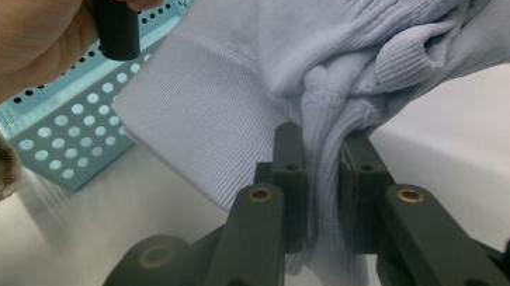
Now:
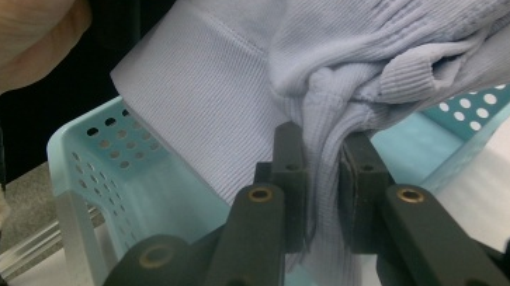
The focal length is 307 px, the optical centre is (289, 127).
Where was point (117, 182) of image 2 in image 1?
[10, 111]
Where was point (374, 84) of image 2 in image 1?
moved
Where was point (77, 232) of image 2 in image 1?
out of view
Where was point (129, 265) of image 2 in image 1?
on the gripper
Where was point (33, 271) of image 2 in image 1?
out of view
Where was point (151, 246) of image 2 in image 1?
on the gripper
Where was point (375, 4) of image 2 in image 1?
moved
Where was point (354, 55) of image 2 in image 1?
moved
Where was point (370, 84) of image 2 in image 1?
moved
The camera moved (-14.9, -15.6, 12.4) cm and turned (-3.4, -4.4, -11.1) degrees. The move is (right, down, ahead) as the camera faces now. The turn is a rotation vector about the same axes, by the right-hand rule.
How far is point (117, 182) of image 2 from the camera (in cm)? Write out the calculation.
In image 1: (10, 111)
Lens distortion: small
With the camera's turn undone = (10, 111) rotated by (3.4, 4.4, 11.1) degrees = (57, 46)
Disparity in y = 46 - 182 = -136 px
Pixels from centre = 46 - 127 = -81 px
Depth = (focal length · move down - pixels from centre · move ahead) / disparity = (307 · (-15.6) - (-81) · 12.4) / (-136) = (-4789.2 - (-1004.4)) / (-136) = -3784.8 / (-136) = 27.8 cm
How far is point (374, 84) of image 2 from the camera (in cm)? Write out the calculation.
In image 1: it moved, so can't triangulate
Estimated depth ≈ 7.9 cm
